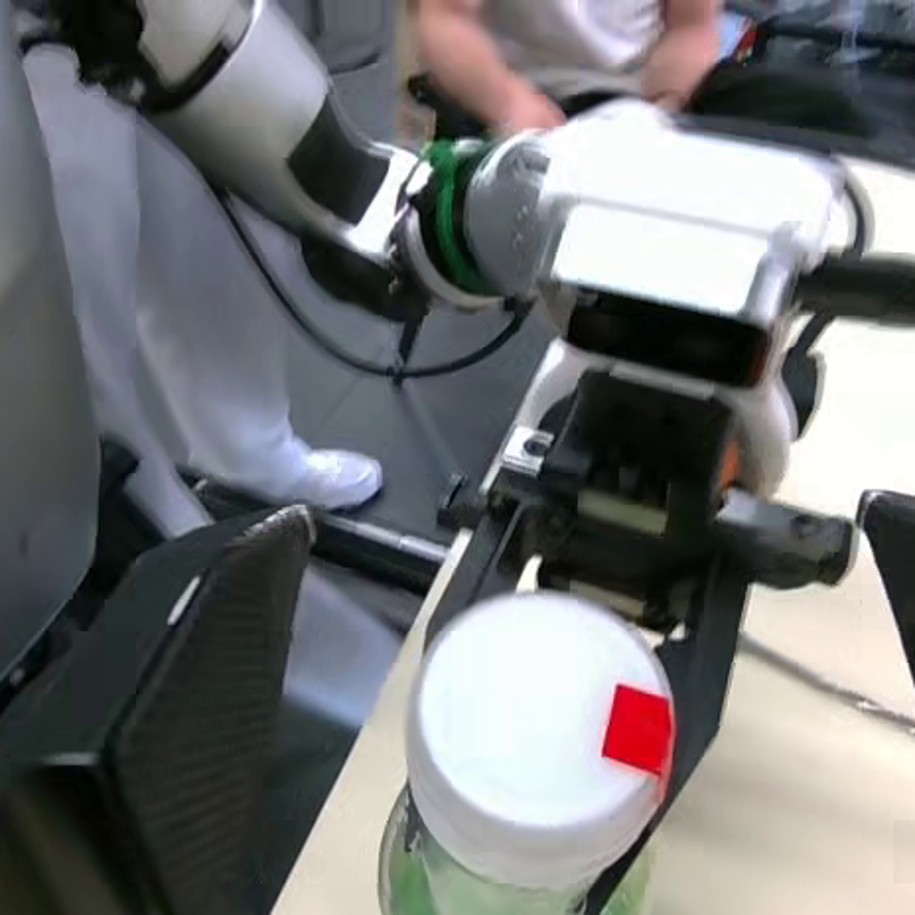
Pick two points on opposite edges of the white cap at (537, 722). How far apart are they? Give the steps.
True size: about 4.3 cm
Opposite edges: (520, 886), (552, 594)
Size in pixels = sqrt((552 - 520)^2 + (886 - 594)^2) = 294 px
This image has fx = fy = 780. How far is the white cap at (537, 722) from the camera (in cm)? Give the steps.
Distance from the camera = focal length * true size / size in pixels = 780 * 4.3 / 294 = 11.4 cm
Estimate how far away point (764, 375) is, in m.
0.164
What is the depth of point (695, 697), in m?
0.155
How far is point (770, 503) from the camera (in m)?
0.159
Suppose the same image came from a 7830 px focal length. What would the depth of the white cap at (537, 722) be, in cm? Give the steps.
Distance from the camera = focal length * true size / size in pixels = 7830 * 4.3 / 294 = 114.5 cm
